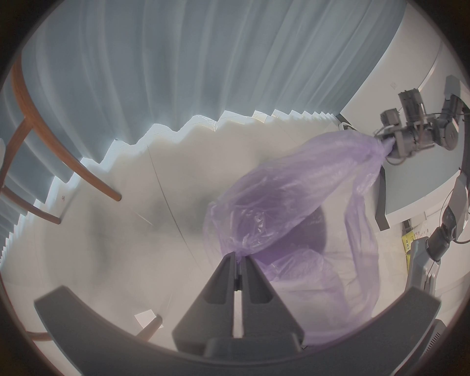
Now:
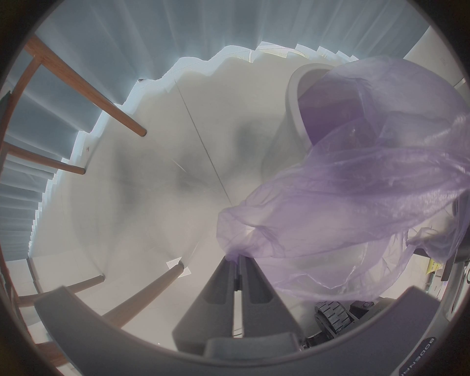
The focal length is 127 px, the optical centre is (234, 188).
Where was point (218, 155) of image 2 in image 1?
[184, 222]
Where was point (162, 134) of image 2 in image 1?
[135, 199]
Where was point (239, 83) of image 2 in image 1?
[202, 153]
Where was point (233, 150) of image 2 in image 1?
[196, 217]
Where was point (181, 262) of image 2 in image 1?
[159, 314]
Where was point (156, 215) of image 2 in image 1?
[132, 273]
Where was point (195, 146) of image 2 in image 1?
[164, 213]
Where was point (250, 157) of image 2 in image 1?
[210, 222]
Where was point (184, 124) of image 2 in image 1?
[154, 192]
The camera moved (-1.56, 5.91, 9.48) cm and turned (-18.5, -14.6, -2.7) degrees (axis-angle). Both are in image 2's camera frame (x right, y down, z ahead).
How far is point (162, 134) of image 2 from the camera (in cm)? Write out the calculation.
In image 1: (135, 199)
Lens distortion: too large to triangulate
Depth by eye ~ 34.8 cm
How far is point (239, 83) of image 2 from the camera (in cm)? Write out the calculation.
In image 1: (202, 153)
Lens distortion: too large to triangulate
Depth by eye ~ 37.8 cm
